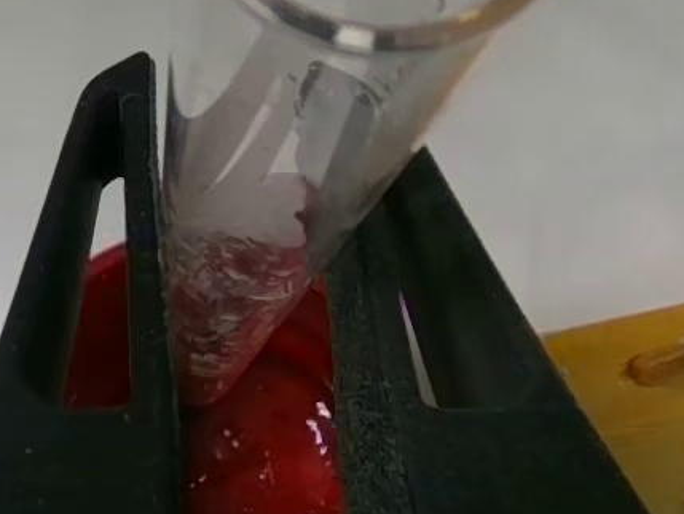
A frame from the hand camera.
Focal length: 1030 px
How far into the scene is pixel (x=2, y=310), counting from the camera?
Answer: 296 millimetres
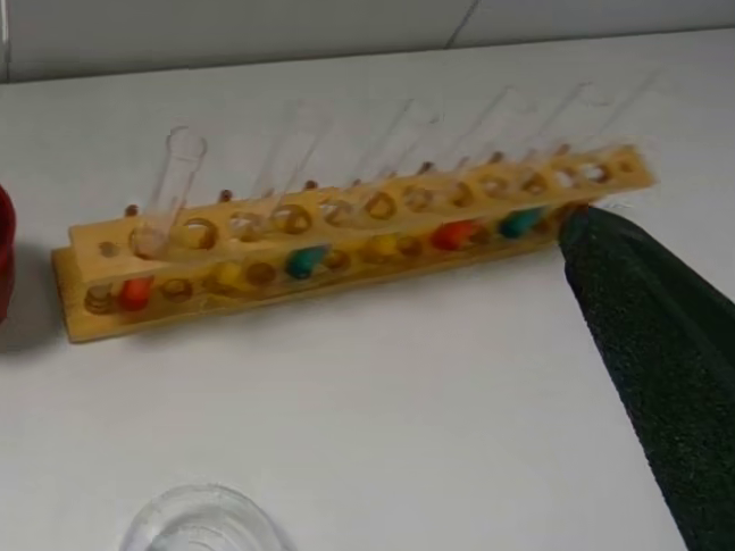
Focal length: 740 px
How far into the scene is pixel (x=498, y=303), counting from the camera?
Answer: 579 millimetres
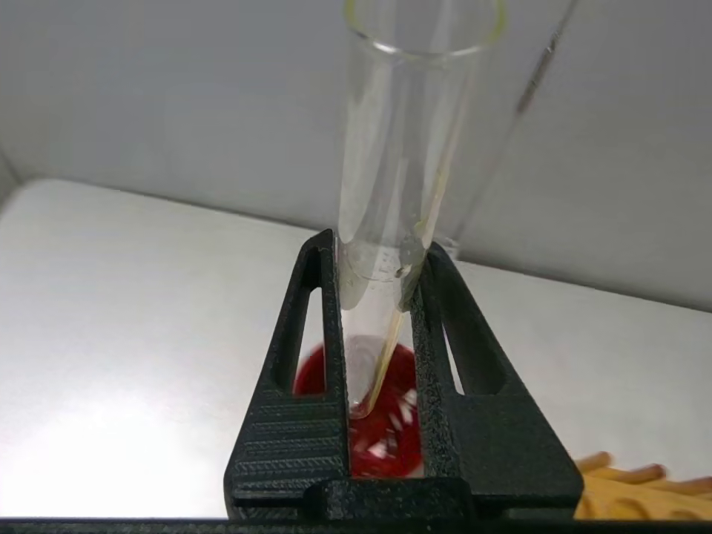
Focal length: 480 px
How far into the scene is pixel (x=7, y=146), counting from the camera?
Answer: 396 millimetres
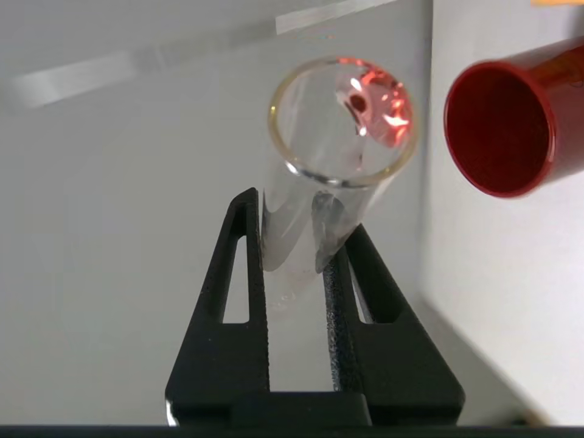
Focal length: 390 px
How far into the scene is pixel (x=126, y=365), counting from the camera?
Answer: 465 millimetres
